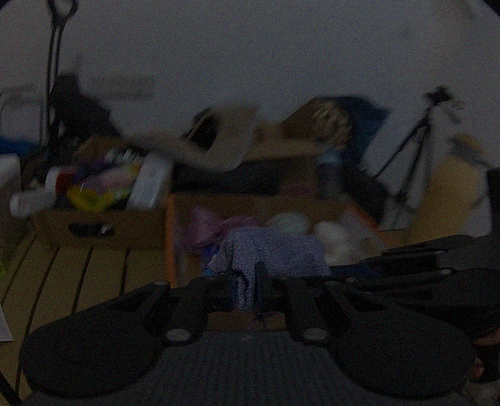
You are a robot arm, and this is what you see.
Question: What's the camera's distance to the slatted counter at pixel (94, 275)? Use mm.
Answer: approximately 243 millimeters

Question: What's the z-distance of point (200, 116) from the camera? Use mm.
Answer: approximately 669 millimeters

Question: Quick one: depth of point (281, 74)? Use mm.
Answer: approximately 781 millimeters

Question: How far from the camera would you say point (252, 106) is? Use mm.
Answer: approximately 623 millimeters

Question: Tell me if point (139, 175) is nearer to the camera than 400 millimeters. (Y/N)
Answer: Y

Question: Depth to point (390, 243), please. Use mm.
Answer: approximately 317 millimeters

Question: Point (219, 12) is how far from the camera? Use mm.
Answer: approximately 599 millimeters

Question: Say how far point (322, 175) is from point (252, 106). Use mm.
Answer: approximately 279 millimeters

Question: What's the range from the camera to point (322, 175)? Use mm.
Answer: approximately 586 millimeters

